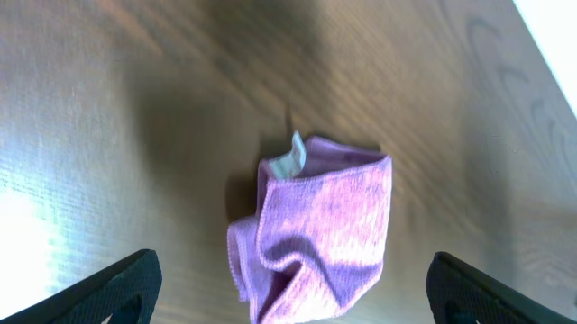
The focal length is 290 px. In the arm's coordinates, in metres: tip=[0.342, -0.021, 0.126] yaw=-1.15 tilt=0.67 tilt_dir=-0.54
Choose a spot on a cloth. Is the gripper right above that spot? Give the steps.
Cloth: at (307, 278)
Where the gripper would land: (184, 192)
Gap right in the image ≈ 0.065 m
Gap up in the image ≈ -0.054 m
Image right, in the arm's axes = (cos(yaw), sin(yaw)) = (cos(-1.15), sin(-1.15)) = (0.408, -0.913)
Image up, in the arm's axes = (-sin(yaw), cos(yaw)) = (0.913, 0.408)
Move = gap right × image right + gap up × image up = 0.065 × (0.408, -0.913) + (-0.054) × (0.913, 0.408) = (-0.023, -0.081) m
New position = tip + move = (0.342, -0.021) + (-0.023, -0.081) = (0.319, -0.102) m
Length of the move = √((-0.023)² + (-0.081)²) = 0.084 m
Lined up (within 0.02 m)? 0.084 ≥ 0.02, so no
